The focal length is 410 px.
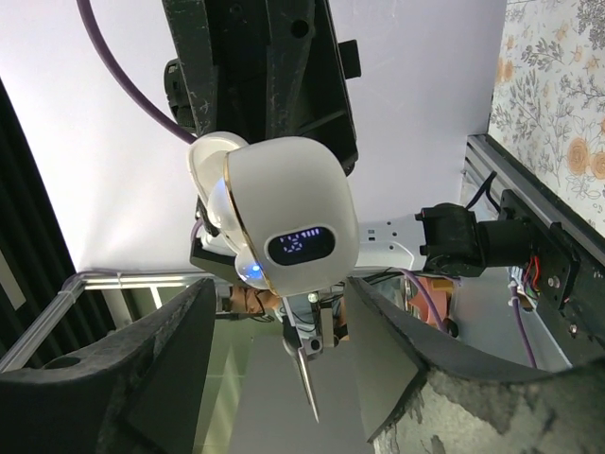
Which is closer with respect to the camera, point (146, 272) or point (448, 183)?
point (448, 183)

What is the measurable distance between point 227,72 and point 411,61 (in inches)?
24.84

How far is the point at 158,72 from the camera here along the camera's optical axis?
0.75 m

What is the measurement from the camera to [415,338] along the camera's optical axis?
8.6 centimetres

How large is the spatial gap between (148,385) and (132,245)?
0.96 meters

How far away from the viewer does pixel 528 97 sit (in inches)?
21.64

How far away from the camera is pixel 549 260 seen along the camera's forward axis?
1.626 feet

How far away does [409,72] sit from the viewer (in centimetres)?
74.6

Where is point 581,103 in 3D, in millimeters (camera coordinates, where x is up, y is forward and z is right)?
(128, 437, 289)

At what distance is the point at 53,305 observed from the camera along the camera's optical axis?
0.89m

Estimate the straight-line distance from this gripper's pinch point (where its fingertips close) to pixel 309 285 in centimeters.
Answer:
2.2

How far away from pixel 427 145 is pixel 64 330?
261.0 centimetres

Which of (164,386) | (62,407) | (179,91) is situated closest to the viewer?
(62,407)

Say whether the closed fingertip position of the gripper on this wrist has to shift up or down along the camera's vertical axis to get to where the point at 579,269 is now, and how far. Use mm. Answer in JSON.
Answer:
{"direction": "down", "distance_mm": 25}

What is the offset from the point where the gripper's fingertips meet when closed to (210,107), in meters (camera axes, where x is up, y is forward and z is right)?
(0.069, 0.018, -0.030)

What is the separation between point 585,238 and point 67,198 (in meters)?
0.95

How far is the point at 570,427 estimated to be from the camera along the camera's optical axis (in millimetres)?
39

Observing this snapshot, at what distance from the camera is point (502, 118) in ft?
2.09

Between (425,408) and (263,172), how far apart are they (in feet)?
0.21

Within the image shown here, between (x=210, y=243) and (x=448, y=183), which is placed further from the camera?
(x=448, y=183)

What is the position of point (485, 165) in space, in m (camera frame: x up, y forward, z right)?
(0.106, 0.716, 0.312)

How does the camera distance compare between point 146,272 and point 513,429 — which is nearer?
point 513,429

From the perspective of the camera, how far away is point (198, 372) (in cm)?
11.8

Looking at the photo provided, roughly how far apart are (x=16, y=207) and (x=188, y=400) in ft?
8.63

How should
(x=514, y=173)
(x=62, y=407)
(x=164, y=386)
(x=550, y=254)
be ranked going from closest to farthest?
(x=62, y=407), (x=164, y=386), (x=550, y=254), (x=514, y=173)

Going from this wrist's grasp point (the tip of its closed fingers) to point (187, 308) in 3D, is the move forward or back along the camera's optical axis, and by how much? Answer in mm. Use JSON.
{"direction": "back", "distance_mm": 44}

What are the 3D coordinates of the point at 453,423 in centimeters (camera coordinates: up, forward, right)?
(-2.7, 5.7, 2.1)
